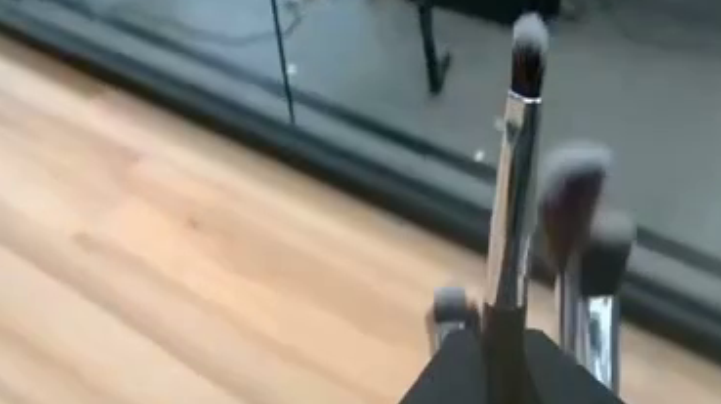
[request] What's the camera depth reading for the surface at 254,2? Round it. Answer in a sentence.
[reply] Seen from the camera, the surface at 254,2 lies at a depth of 2.5 m.
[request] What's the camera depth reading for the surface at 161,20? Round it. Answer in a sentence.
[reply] Seen from the camera, the surface at 161,20 lies at a depth of 2.4 m.
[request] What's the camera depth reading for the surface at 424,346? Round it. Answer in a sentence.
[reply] Seen from the camera, the surface at 424,346 lies at a depth of 0.3 m.
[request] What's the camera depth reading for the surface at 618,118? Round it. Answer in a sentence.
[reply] Seen from the camera, the surface at 618,118 lies at a depth of 1.9 m.
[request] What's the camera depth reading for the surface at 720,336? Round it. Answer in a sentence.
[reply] Seen from the camera, the surface at 720,336 lies at a depth of 0.3 m.
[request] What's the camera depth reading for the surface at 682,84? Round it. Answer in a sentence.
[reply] Seen from the camera, the surface at 682,84 lies at a depth of 2.1 m.
